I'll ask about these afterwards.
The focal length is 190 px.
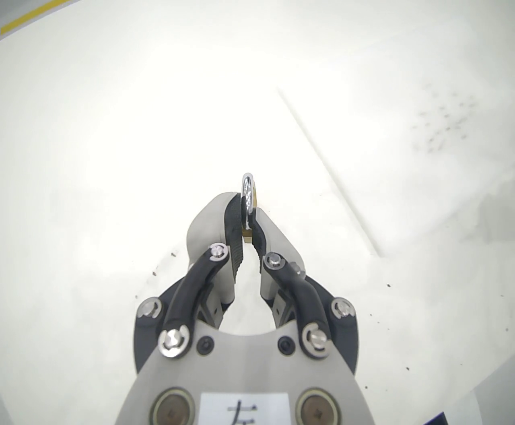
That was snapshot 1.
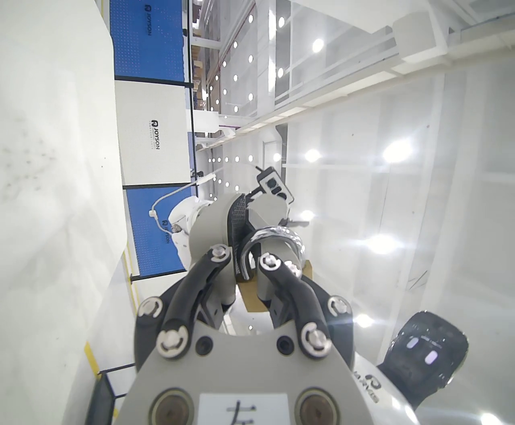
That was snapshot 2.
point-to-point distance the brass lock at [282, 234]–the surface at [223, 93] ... 886.0cm
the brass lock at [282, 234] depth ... 11.1cm
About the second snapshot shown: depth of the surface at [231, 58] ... 697.9cm
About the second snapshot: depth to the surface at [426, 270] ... 394.3cm
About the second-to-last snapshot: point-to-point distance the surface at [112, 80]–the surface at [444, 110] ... 36.2cm
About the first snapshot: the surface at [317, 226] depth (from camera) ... 18.0cm
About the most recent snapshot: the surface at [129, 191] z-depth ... 275.5cm
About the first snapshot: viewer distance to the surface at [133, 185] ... 17.9cm
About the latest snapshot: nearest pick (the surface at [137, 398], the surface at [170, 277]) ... The surface at [137, 398]
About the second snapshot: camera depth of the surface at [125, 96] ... 237.9cm
